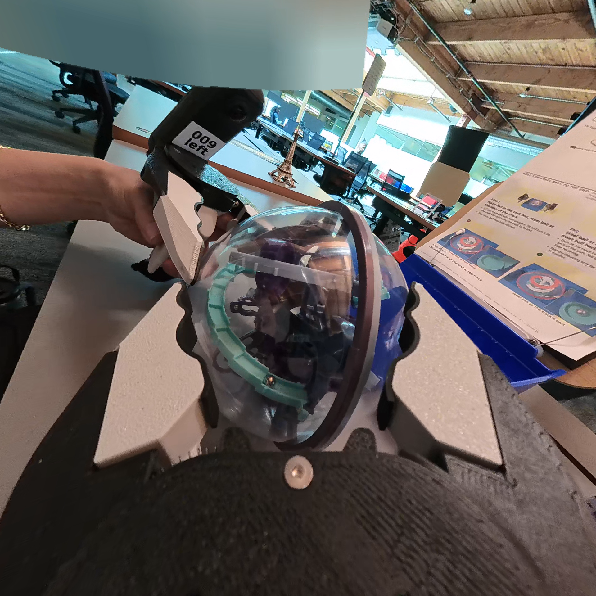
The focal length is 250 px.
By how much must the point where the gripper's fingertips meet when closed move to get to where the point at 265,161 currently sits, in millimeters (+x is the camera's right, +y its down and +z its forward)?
(-141, -584, 946)

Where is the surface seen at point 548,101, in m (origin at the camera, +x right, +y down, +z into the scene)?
(4.999, -3.919, 4.999)

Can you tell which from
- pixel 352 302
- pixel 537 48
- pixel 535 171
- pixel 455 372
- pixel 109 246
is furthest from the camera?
pixel 537 48

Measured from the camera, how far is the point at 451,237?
0.47 metres

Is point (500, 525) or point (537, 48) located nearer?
point (500, 525)

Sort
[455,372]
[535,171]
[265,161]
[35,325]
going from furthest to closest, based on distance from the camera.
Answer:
[265,161] > [535,171] > [35,325] > [455,372]

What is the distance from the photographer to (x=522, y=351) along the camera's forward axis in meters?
0.34

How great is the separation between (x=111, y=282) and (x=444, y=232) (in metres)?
0.55

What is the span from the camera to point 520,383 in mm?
225

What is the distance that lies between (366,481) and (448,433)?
26mm

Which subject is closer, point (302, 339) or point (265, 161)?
point (302, 339)

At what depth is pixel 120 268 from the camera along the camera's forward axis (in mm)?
271

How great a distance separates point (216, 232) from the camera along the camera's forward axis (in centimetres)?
25.7

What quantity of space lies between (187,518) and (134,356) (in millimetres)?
53

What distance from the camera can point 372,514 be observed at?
4.4cm

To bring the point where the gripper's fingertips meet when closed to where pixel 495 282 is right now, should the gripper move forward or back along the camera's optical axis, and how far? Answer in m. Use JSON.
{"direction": "forward", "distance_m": 0.249}

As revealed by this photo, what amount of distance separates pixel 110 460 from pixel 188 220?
0.439 feet

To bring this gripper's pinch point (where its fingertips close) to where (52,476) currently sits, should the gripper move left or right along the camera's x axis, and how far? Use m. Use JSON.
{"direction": "left", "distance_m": 0.051}

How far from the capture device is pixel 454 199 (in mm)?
1780

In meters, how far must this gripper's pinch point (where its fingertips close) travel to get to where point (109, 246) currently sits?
0.26

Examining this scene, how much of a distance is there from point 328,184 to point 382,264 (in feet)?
12.90

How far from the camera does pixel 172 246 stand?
14.5 cm

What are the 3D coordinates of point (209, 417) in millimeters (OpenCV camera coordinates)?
(-26, 35, 74)

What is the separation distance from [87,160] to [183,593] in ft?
0.99

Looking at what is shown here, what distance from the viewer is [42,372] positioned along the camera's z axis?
0.17 metres

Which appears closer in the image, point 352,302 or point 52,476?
point 52,476

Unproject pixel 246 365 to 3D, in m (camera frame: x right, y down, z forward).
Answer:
(-0.024, 0.032, 0.119)
